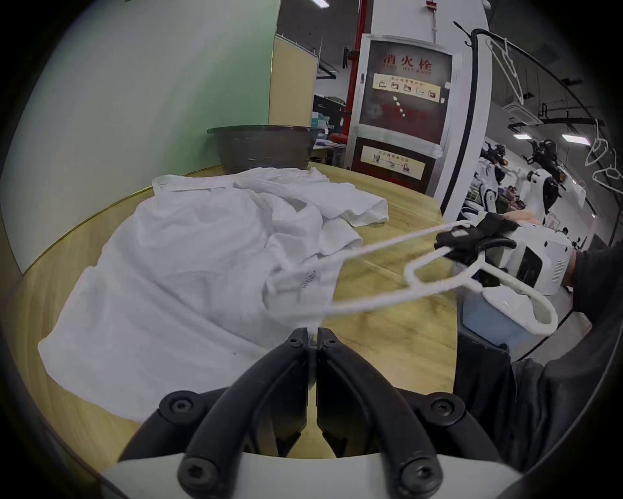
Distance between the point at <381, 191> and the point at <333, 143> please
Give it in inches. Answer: 44.9 in
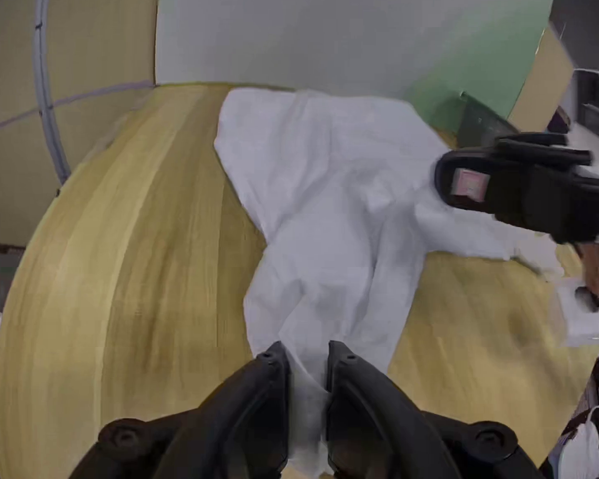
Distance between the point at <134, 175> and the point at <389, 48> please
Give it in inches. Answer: 23.9 in
